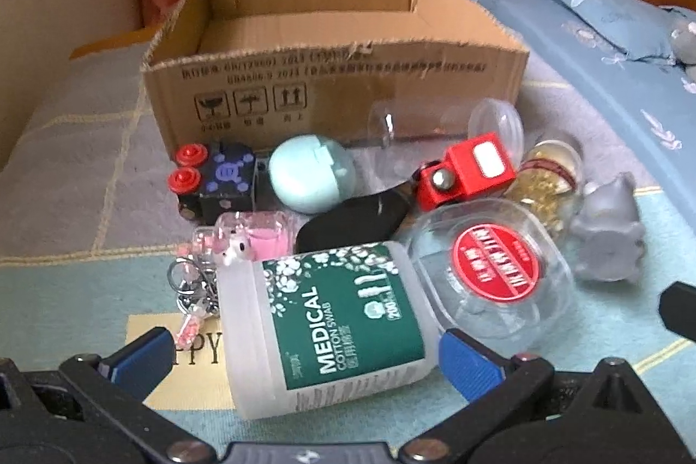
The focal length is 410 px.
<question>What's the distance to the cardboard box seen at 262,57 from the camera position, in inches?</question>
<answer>Roughly 8.4 inches from the viewpoint.</answer>
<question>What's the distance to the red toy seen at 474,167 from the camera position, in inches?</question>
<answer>Roughly 7.4 inches from the viewpoint.</answer>
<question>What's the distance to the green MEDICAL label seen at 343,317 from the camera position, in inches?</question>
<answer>Roughly 6.0 inches from the viewpoint.</answer>
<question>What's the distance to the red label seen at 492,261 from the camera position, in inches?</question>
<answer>Roughly 6.6 inches from the viewpoint.</answer>
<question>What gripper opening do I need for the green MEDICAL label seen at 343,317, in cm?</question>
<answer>Roughly 5.3 centimetres.</answer>
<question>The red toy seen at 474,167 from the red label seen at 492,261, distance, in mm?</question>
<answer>About 49 millimetres, straight-line.</answer>
